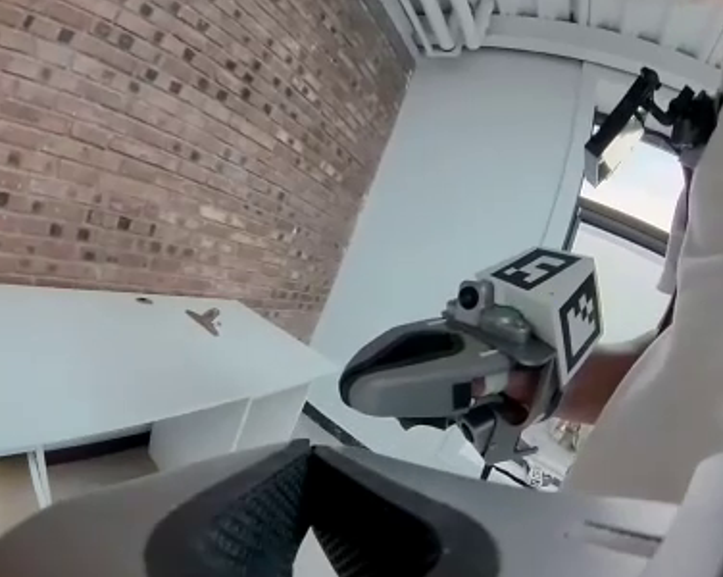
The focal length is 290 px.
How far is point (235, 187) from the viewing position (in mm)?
1047

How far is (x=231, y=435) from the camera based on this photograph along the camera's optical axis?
2.393ft

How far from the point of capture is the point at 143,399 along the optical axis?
41.6cm

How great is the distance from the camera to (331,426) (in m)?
1.828

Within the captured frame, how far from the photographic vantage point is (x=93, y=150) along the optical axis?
1.870ft

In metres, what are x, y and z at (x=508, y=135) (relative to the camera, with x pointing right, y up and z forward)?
(0.864, 0.871, 1.539)

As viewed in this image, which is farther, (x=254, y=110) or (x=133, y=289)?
(x=254, y=110)

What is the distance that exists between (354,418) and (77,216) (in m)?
1.780

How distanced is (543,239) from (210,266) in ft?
5.315

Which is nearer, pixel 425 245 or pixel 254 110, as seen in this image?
pixel 254 110

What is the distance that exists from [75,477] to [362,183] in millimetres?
2087

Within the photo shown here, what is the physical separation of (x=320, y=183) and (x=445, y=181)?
29.35 inches

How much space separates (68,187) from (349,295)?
5.125ft

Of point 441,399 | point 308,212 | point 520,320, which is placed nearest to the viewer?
point 441,399

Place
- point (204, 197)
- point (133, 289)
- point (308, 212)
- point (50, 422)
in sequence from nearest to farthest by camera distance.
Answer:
point (50, 422)
point (133, 289)
point (204, 197)
point (308, 212)

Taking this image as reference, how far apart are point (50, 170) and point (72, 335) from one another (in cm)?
47.8

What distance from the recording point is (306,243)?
60.97 inches

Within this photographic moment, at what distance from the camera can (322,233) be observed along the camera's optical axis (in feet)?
5.365

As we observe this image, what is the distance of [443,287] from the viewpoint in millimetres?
1652

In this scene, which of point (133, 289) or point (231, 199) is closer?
point (133, 289)

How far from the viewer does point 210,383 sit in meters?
0.572

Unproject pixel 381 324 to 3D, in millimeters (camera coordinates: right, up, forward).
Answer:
(126, -217, 1781)

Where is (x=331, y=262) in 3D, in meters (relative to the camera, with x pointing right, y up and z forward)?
(-0.185, 0.165, 1.819)
